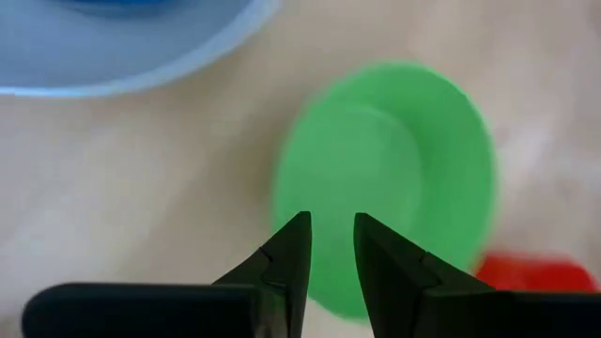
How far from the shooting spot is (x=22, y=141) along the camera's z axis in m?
0.12

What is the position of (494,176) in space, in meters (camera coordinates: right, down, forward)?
(0.100, 0.003, 0.158)

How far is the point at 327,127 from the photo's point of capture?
0.15 meters

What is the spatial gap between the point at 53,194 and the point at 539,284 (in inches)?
10.86

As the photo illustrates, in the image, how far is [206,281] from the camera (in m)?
0.15

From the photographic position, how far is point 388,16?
17.8cm

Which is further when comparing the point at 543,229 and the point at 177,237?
the point at 543,229

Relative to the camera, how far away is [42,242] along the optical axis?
128mm

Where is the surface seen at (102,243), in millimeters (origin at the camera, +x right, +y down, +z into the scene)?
(-91, 32, 136)

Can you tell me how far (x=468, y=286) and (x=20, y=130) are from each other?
164mm

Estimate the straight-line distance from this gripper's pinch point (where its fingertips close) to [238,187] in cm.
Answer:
6.5

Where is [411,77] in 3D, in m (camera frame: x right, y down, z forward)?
(0.049, -0.043, 0.136)

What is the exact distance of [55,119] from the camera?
4.93 inches

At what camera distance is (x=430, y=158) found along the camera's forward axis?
6.85 inches

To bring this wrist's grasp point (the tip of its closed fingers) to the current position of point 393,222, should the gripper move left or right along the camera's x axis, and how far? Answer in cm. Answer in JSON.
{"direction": "right", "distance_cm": 4.3}

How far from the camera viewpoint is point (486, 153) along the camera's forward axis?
0.515 ft

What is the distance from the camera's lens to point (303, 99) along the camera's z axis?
0.16 meters

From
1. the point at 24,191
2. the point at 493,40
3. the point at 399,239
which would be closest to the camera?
the point at 399,239

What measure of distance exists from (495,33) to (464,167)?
115 mm

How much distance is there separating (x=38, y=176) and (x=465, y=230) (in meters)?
0.21

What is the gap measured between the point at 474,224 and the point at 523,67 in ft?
0.47

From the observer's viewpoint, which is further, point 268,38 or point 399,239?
point 268,38

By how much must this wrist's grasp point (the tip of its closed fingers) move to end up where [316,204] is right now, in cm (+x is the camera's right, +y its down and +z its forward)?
(-0.3, -0.3, 4.7)

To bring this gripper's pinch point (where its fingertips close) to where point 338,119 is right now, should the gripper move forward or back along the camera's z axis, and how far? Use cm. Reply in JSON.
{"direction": "forward", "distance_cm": 4.4}

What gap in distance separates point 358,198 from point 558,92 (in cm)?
20.7

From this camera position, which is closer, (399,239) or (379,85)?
(399,239)

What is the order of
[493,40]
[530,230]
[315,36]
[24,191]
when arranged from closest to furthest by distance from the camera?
[24,191] < [315,36] < [493,40] < [530,230]
